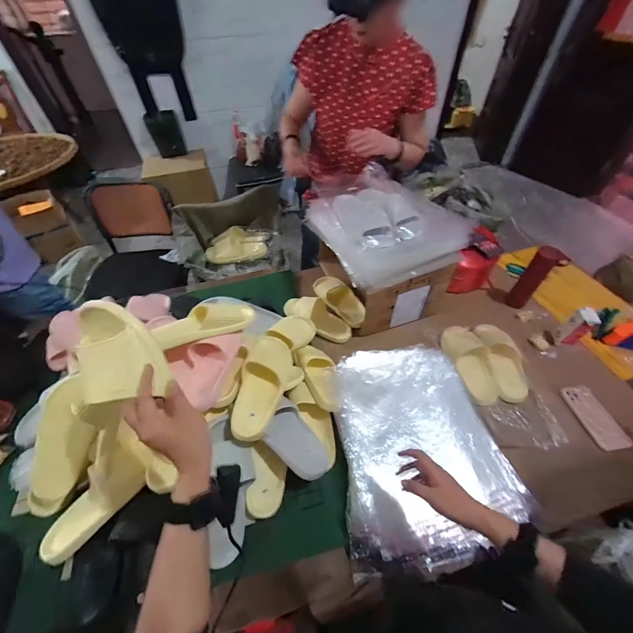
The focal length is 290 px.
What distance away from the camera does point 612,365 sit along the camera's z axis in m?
0.864

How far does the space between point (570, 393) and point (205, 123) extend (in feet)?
7.743

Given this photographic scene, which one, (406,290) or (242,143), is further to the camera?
(242,143)

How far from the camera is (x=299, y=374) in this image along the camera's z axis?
75.7cm

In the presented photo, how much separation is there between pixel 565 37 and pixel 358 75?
1.958 meters

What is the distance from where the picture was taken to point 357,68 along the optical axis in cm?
84.8

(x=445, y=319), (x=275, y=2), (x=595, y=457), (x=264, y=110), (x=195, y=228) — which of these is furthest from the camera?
(x=264, y=110)

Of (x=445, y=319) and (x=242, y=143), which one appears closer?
(x=445, y=319)

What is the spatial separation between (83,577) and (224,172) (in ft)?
7.218

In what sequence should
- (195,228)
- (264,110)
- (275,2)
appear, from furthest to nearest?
(264,110)
(275,2)
(195,228)

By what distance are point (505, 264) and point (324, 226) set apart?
732 millimetres

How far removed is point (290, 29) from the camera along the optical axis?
1.678 metres

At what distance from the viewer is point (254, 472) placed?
643 millimetres

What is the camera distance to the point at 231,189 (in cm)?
219.7

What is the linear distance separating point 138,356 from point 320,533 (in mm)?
532

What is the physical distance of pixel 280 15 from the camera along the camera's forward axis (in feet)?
5.376

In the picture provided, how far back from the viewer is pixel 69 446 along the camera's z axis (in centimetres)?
60.2

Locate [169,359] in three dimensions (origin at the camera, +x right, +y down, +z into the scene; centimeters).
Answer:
(-33.8, 9.9, 67.3)

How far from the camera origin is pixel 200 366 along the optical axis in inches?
27.12

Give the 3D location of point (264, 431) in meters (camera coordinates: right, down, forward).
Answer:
(-0.111, 0.243, 0.615)

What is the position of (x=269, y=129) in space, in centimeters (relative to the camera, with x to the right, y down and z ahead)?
(-32.9, -129.6, 203.7)

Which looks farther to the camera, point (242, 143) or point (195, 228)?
point (242, 143)

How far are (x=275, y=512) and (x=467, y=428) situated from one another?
46.4cm
